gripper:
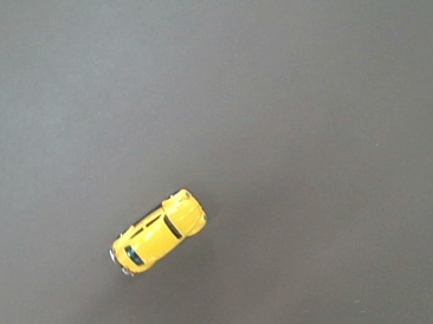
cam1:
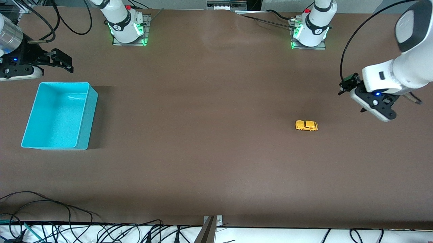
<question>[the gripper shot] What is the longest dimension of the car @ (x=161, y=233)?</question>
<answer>About 10.9 cm.</answer>
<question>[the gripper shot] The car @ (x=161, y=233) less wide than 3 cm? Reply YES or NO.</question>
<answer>NO</answer>
